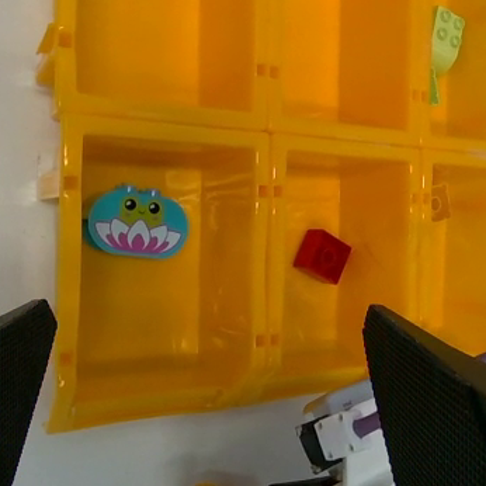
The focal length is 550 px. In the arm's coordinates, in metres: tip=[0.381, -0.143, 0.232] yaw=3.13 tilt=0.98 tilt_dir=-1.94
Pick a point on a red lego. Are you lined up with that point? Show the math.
Red lego: at (322, 256)
Going straight down, the gripper lands at: (60, 275)
Gap right in the picture ≈ 0.184 m
Gap up in the picture ≈ 0.013 m
Picture right, in the arm's axes = (cos(yaw), sin(yaw)) = (cos(3.13), sin(3.13)) = (-1.000, 0.012)
Picture up, in the arm's axes = (-sin(yaw), cos(yaw)) = (-0.012, -1.000)
Move = gap right · picture right + gap up · picture up = 0.184 · (-1.000, 0.012) + 0.013 · (-0.012, -1.000) = (-0.184, -0.011) m
Goal = tip + move = (0.381, -0.143) + (-0.184, -0.011) = (0.197, -0.154) m
Length of the move = √((-0.184)² + (-0.011)²) = 0.184 m
Lined up (within 0.02 m)? 0.184 ≥ 0.02, so no
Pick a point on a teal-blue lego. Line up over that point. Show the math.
Teal-blue lego: at (136, 221)
Going straight down, the gripper lands at: (60, 275)
Gap right in the picture ≈ 0.038 m
Gap up in the picture ≈ 0.034 m
Picture right, in the arm's axes = (cos(yaw), sin(yaw)) = (cos(3.13), sin(3.13)) = (-1.000, 0.012)
Picture up, in the arm's axes = (-sin(yaw), cos(yaw)) = (-0.012, -1.000)
Move = gap right · picture right + gap up · picture up = 0.038 · (-1.000, 0.012) + 0.034 · (-0.012, -1.000) = (-0.038, -0.034) m
Goal = tip + move = (0.381, -0.143) + (-0.038, -0.034) = (0.343, -0.177) m
Length of the move = √((-0.038)² + (-0.034)²) = 0.051 m
Already lined up (within 0.02 m)? 0.051 ≥ 0.02, so no
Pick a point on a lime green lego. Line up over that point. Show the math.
Lime green lego: at (445, 41)
Going straight down, the gripper lands at: (60, 275)
Gap right in the picture ≈ 0.304 m
Gap up in the picture ≈ 0.194 m
Picture right, in the arm's axes = (cos(yaw), sin(yaw)) = (cos(3.13), sin(3.13)) = (-1.000, 0.012)
Picture up, in the arm's axes = (-sin(yaw), cos(yaw)) = (-0.012, -1.000)
Move = gap right · picture right + gap up · picture up = 0.304 · (-1.000, 0.012) + 0.194 · (-0.012, -1.000) = (-0.306, -0.190) m
Goal = tip + move = (0.381, -0.143) + (-0.306, -0.190) = (0.075, -0.333) m
Length of the move = √((-0.306)² + (-0.190)²) = 0.360 m
Already lined up (within 0.02 m)? 0.360 ≥ 0.02, so no
